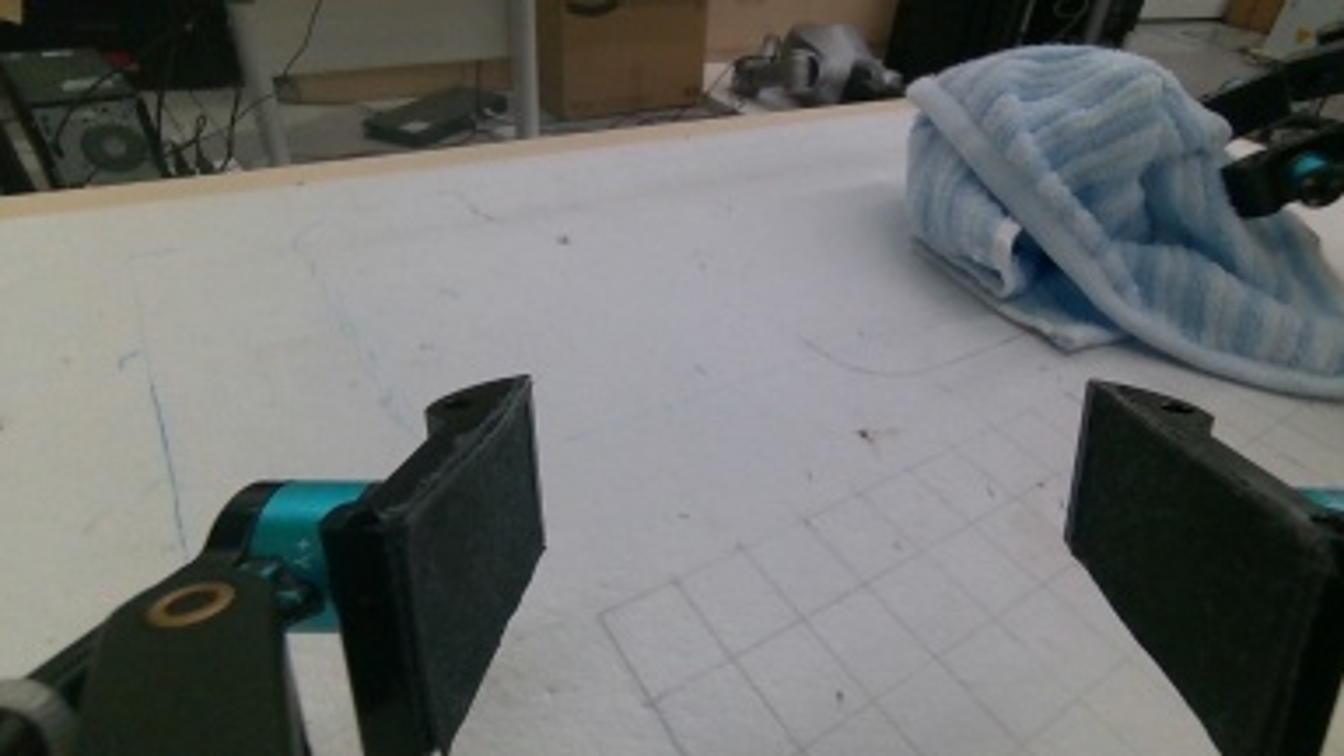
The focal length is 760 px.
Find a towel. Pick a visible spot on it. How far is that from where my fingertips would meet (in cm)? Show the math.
Where the fingertips would meet: at (796, 439), depth: about 11.4 cm
Towel: at (1125, 232), depth: about 29.6 cm
Ahead = object depth - fingertip depth = 29.6 - 11.4 = 18.2 cm
Right of the fingertips: about 14.4 cm
Down from the fingertips: about -6.8 cm
Distance = sqrt(ahead^2 + right^2 + down^2) = sqrt(18.2^2 + 14.4^2 + (-6.8)^2) = 24.2 cm
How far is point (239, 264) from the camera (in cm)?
27.1
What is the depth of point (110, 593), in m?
0.16
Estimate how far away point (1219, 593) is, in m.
0.07
